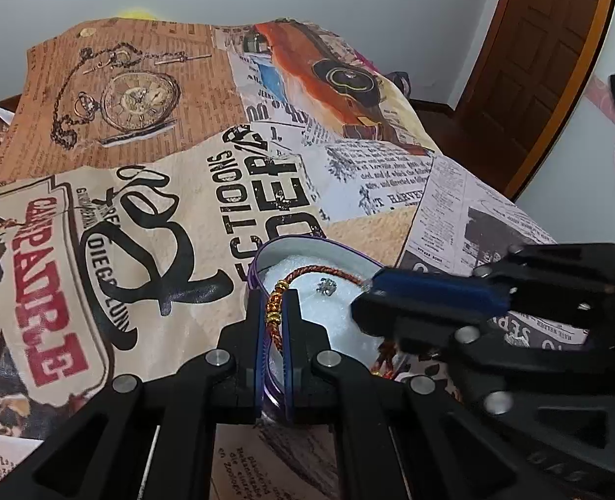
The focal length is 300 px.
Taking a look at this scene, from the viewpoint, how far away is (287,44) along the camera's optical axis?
0.573 metres

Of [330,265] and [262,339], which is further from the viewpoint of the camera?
[330,265]

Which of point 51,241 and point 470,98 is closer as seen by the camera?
point 51,241

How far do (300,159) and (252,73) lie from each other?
0.994 ft

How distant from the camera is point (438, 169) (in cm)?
31.7

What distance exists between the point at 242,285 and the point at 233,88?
352 millimetres

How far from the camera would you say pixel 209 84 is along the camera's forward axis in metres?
0.393

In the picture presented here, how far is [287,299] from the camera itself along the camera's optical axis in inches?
4.59

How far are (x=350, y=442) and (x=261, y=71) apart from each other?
22.46 inches

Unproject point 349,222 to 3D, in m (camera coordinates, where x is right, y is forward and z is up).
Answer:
(0.033, 0.233, 0.021)

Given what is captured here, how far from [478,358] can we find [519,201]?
1.321 meters

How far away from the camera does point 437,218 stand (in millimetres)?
262

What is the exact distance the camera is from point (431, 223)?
0.254 m

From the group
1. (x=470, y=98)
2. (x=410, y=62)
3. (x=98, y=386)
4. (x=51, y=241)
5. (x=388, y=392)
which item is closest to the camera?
(x=388, y=392)

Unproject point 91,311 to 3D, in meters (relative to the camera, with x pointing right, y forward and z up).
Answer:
(-0.134, 0.152, -0.042)

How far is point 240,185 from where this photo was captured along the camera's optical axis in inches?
8.63

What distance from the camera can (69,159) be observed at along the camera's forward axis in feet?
0.949

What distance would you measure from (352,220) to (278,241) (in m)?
0.088

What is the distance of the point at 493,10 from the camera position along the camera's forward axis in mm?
1204

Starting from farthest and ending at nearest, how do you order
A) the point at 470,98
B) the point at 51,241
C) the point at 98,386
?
the point at 470,98, the point at 51,241, the point at 98,386

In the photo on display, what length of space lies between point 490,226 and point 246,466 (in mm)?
291

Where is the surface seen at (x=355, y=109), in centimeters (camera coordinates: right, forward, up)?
(10.0, 54.9, 27.5)
